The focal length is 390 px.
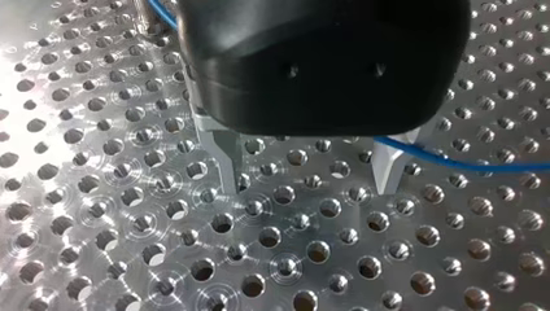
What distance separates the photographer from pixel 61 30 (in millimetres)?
220

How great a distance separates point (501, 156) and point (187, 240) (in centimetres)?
14.5

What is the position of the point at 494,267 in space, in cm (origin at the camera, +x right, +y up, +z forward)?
(8.3, -3.9, 15.3)

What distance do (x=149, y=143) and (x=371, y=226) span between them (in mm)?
106

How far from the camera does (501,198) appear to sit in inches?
6.65

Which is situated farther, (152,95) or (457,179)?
(152,95)

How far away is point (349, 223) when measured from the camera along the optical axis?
162 mm

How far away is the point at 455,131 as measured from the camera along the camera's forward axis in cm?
18.8

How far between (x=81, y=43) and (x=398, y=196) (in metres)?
0.184

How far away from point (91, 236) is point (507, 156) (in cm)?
18.4

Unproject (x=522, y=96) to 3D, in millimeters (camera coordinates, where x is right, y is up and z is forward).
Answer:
(123, 36, 200)

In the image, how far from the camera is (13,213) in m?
0.162

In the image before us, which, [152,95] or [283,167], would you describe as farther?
[152,95]

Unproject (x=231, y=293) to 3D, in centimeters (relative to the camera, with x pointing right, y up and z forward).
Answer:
(-1.8, -4.7, 14.6)

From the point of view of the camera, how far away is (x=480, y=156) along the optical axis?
0.181 meters

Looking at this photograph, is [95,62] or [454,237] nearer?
[454,237]

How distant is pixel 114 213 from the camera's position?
162mm

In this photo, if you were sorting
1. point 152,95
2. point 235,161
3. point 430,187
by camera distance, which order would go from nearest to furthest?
point 235,161, point 430,187, point 152,95

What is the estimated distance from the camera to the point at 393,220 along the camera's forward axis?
0.534 feet

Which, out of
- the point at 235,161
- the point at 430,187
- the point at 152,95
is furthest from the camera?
the point at 152,95

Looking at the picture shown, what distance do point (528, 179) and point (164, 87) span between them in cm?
17.6

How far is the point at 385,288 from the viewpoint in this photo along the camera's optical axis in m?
0.148

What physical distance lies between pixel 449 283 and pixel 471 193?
0.139 feet
